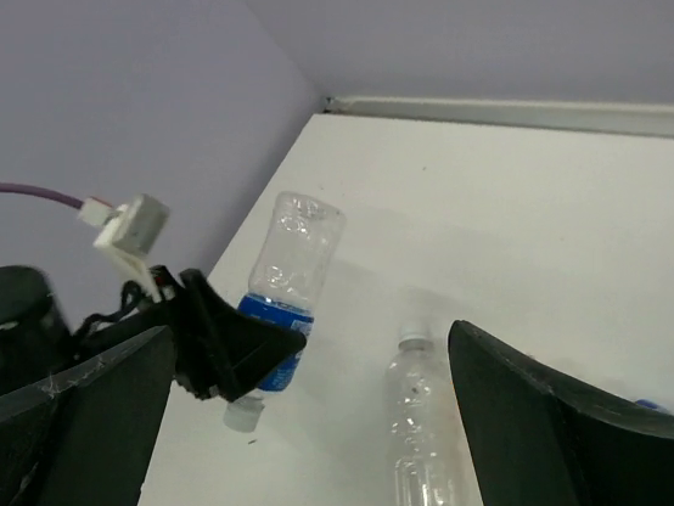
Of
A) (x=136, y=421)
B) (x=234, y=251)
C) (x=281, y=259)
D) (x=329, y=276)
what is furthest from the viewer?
(x=234, y=251)

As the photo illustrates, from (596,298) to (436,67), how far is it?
1.264 feet

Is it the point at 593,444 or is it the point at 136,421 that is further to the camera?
the point at 136,421

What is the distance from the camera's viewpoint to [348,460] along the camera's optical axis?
0.471 metres

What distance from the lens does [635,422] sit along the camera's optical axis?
72 millimetres

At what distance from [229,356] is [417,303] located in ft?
0.803

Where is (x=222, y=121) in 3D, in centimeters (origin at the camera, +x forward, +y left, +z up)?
(76.3, 18.2, 20.8)

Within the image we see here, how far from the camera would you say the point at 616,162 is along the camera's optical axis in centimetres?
47.9

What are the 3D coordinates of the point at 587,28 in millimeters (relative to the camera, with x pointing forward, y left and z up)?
(470, -240, 216)

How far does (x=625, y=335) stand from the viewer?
39.2cm

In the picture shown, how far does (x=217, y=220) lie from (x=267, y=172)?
0.402 feet

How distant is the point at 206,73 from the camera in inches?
28.68

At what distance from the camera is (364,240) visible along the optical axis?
61.9cm

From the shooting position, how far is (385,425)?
46.8 cm

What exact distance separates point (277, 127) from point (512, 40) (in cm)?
41.6

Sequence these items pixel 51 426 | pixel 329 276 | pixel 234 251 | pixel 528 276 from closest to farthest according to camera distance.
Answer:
pixel 51 426 → pixel 528 276 → pixel 329 276 → pixel 234 251

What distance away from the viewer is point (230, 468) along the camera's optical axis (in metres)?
0.549

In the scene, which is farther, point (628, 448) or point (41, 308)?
point (41, 308)

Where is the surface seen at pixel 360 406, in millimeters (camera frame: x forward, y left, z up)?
(495, -25, -160)

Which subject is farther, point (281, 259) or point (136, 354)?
point (281, 259)

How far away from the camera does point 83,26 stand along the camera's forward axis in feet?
2.008

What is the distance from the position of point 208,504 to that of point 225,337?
31.0cm

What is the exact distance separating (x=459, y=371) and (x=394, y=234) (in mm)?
463
